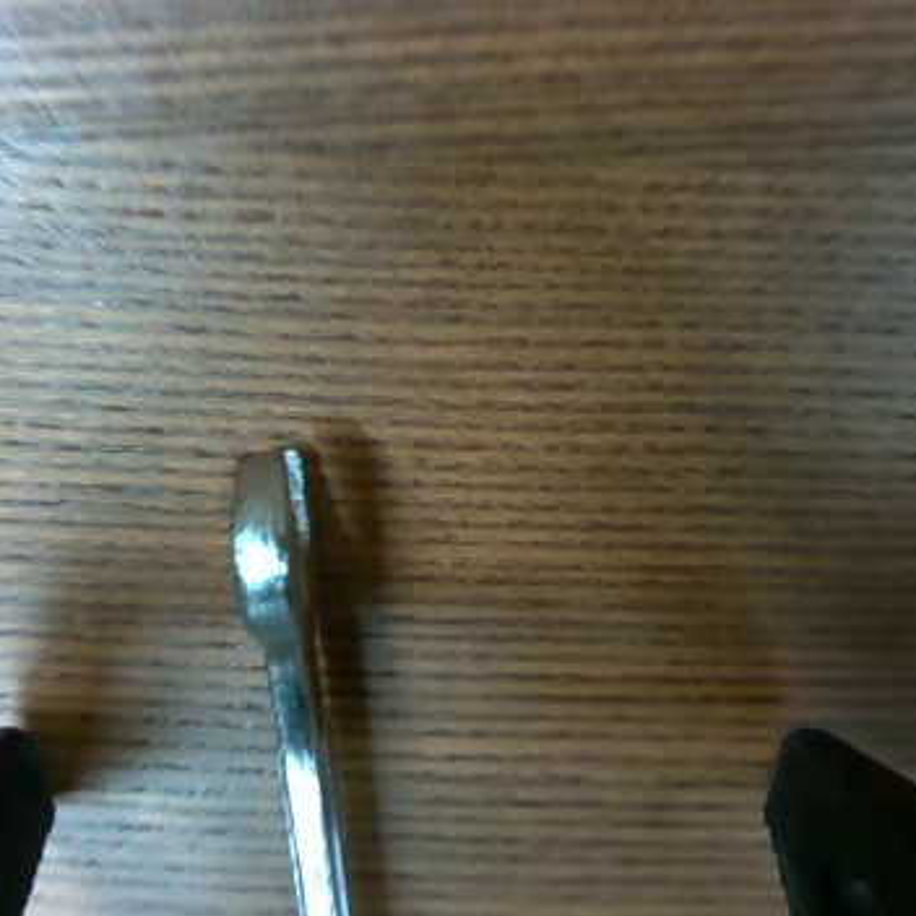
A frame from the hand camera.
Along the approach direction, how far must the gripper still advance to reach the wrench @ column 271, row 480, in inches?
about 0.3 inches
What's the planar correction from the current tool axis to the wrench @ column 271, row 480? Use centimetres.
left: 1.4 centimetres and up: 3.3 centimetres
